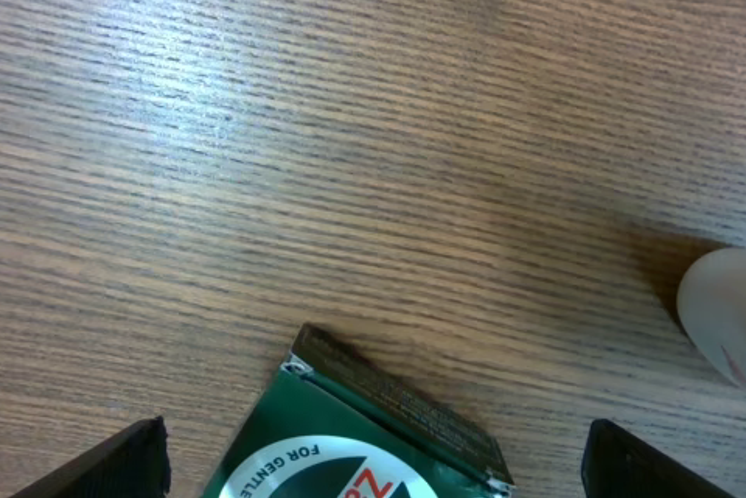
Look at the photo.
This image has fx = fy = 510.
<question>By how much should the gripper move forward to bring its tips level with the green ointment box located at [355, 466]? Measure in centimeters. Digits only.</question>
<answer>1.2</answer>
